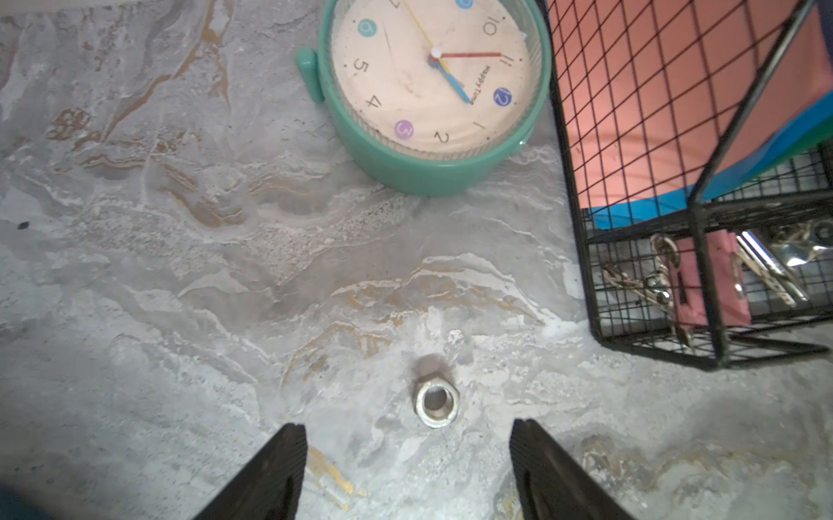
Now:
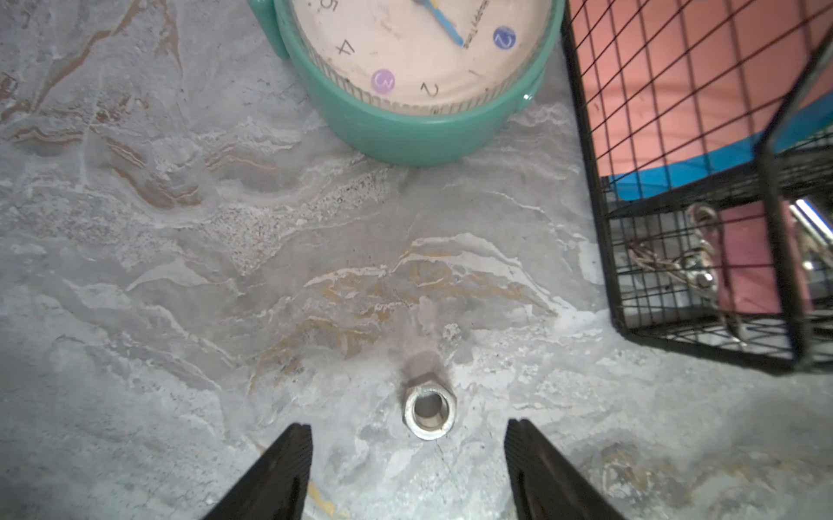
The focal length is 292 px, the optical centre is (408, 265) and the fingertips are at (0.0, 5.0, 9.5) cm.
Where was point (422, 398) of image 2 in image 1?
[430, 392]
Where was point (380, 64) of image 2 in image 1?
[401, 116]
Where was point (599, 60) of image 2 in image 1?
[579, 114]
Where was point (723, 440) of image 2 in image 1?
[684, 434]
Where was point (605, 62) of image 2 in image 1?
[584, 117]
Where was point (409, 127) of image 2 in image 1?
[424, 168]
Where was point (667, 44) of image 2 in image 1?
[630, 111]
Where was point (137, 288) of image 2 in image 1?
[187, 294]
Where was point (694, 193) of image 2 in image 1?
[652, 227]
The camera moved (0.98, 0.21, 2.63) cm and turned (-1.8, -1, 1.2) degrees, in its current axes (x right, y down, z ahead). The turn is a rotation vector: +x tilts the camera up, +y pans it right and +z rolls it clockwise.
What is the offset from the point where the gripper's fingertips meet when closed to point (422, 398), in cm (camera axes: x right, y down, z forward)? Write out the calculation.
Match in image 1: (430, 392)
Lens distortion: small, but non-square pixels can throw off triangulation
Depth by eye ≈ 14.2 cm
Right of the camera ≈ 0.7 cm
Down from the camera ≈ 6.0 cm
Offset = (right, down, depth) − fingertips = (0.7, 6.0, 14.2) − (0.0, 5.0, 9.5) = (0.7, 1.0, 4.7) cm
Would closing now pinch that exact spot? no
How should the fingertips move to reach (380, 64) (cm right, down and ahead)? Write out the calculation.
Match in image 1: (401, 116)
Lens distortion: small
With the camera's turn undone = (401, 116) rotated by (1.8, 1, -1.2) degrees = (403, 104)
Shift in y = 104 − 64 = 40 px
Pixels from centre = 104 − 265 = -161 px
Depth = (focal length × move down − pixels from centre × move ahead) / shift = (292 × 0.21 − (-161) × 2.63) / 40 = (61.32 − (-423.43)) / 40 = 484.75 / 40 = 12.1 cm
Right of the camera ≈ -1.2 cm
Down from the camera ≈ -7.9 cm
Offset = (right, down, depth) − fingertips = (-1.2, -7.9, 12.1) − (0.0, 5.0, 9.5) = (-1.2, -12.9, 2.6) cm
Would closing now pinch that exact spot? no
